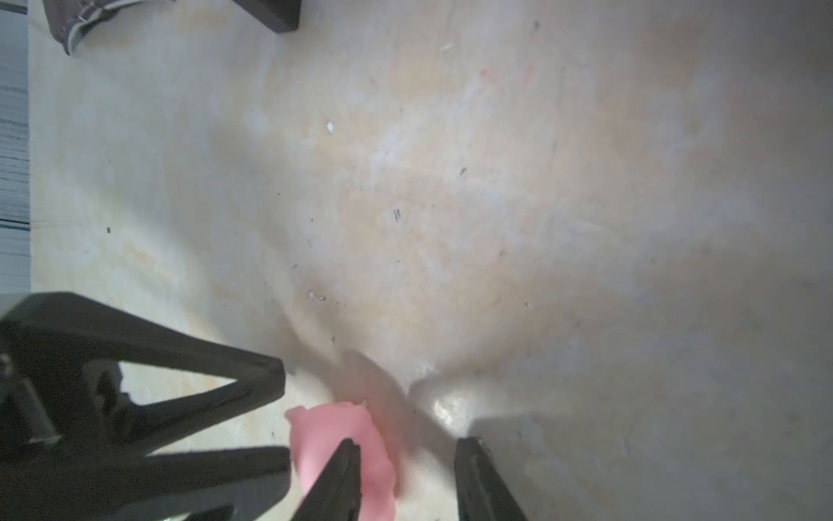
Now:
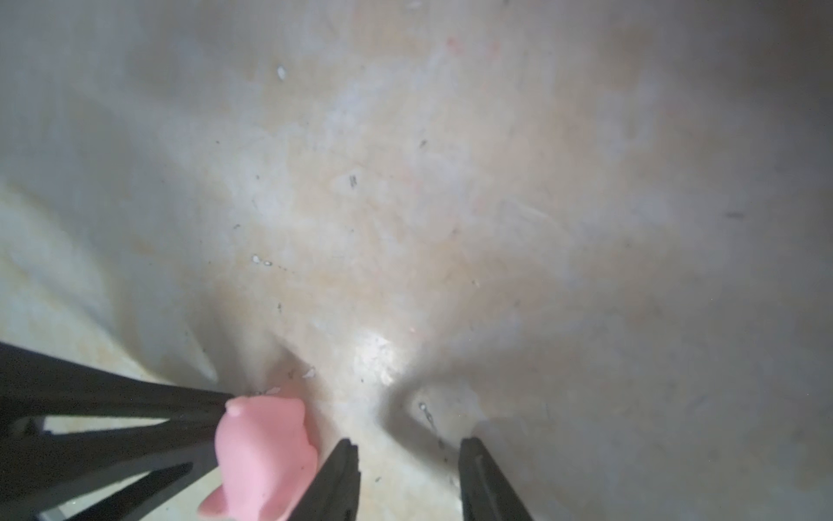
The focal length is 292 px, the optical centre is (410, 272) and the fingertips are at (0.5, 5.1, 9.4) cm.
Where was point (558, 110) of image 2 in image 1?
[604, 118]
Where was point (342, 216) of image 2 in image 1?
[389, 248]
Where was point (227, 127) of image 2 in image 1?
[286, 179]
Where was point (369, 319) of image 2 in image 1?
[418, 348]
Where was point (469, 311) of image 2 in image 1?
[523, 335]
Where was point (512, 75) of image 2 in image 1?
[550, 92]
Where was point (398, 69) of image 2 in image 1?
[434, 106]
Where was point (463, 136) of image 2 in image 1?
[504, 158]
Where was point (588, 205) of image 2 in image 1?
[650, 212]
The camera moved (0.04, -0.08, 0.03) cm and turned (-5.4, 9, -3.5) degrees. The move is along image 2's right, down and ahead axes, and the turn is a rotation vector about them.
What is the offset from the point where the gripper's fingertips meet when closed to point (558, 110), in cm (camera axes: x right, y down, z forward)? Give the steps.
Match in image 1: (604, 118)
Lens distortion: small
With the camera's turn undone = (604, 118) rotated by (5.4, -9, 3.5) degrees = (561, 107)
Disparity in x = 561 - 558 = 3 px, too small to triangulate
Depth ~ 7.5 cm
Right of the camera ~ 3.8 cm
Down from the camera ~ -3.9 cm
Offset = (right, down, depth) - fingertips = (3.8, -3.9, 7.5) - (0.5, 5.1, 9.4) = (3.3, -9.0, -1.9) cm
Between the fingers? no
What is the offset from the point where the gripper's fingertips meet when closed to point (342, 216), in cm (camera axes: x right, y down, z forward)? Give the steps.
Match in image 1: (389, 248)
Lens distortion: small
With the camera's turn undone = (389, 248) rotated by (5.4, -9, 3.5) degrees = (344, 216)
Disparity in x = 344 - 342 = 2 px, too small to triangulate
Depth ~ 10.0 cm
Right of the camera = (x - centre x) * depth / focal length = (342 - 410) * 10.0 / 292 = -2.3 cm
Down from the camera = (y - centre y) * depth / focal length = (216 - 272) * 10.0 / 292 = -1.9 cm
Offset = (right, down, depth) - fingertips = (-2.3, -1.9, 10.0) - (0.5, 5.1, 9.4) = (-2.8, -7.0, 0.6) cm
Between the fingers? no
